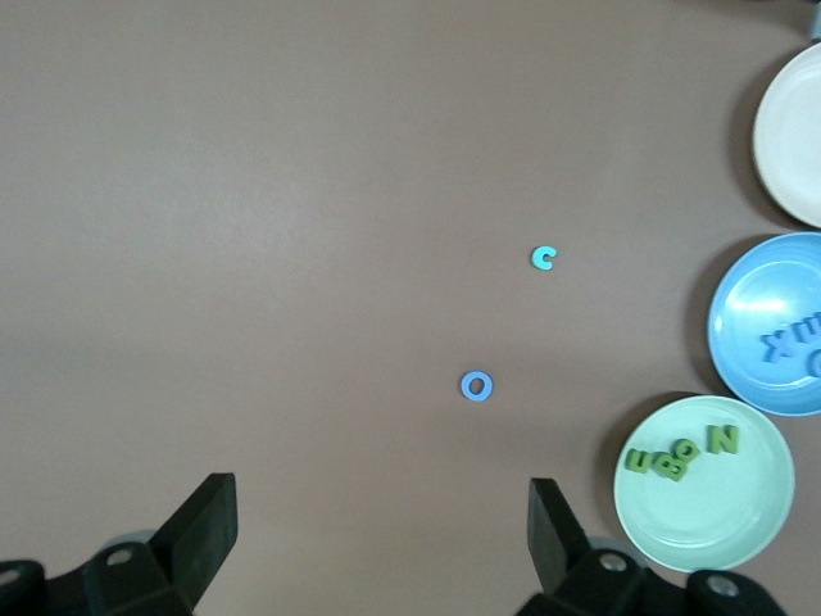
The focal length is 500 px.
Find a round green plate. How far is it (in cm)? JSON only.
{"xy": [702, 499], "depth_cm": 55.4}
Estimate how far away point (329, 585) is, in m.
0.557
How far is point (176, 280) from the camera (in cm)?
52.7
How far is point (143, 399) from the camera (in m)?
0.536
